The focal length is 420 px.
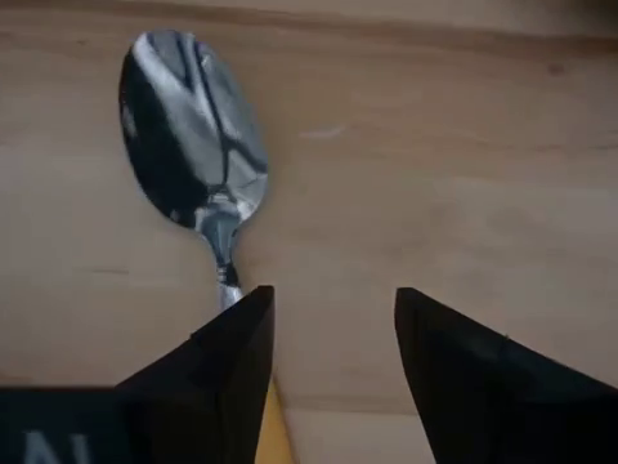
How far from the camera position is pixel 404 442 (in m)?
0.172

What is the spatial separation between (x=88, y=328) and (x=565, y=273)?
0.177 m

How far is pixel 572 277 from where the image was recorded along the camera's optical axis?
15.5 cm

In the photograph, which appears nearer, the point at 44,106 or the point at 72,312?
the point at 44,106

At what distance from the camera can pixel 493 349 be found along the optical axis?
71 mm

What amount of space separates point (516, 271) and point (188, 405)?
138mm

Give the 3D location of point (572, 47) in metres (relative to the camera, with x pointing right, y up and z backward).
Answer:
(0.083, 0.058, -0.132)

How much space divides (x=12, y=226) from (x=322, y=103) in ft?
0.369

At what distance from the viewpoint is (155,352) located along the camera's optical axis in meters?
0.155

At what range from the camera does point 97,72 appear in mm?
127

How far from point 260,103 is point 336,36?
3.1 centimetres

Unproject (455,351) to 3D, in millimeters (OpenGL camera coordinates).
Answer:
(26, -21, -74)

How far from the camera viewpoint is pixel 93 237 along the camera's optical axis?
0.464 feet

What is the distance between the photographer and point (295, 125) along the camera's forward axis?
134 mm

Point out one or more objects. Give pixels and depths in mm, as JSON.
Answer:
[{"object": "glossy round-bowled spoon", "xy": [193, 129], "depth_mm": 122}]

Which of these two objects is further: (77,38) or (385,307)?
(385,307)

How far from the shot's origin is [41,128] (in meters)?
0.131
